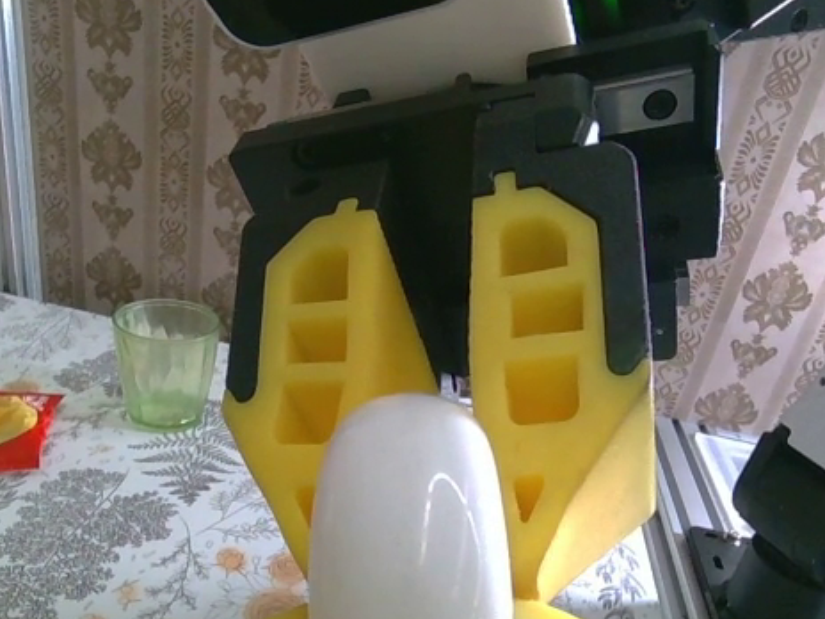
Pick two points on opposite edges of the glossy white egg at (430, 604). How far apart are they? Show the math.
Physical size ≈ 1.9 cm
Edge pixels: (310, 604), (512, 604)
Size in the image = 512 - 310 = 202 px
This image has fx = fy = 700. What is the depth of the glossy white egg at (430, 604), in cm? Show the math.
Depth = focal length · physical size / size in the image = 700 · 1.9 / 202 = 6.6 cm
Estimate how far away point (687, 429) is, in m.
0.75
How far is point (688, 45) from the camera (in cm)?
12.1
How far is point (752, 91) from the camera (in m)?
0.61
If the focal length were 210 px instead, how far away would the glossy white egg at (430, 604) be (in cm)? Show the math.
Depth = focal length · physical size / size in the image = 210 · 1.9 / 202 = 2.0 cm
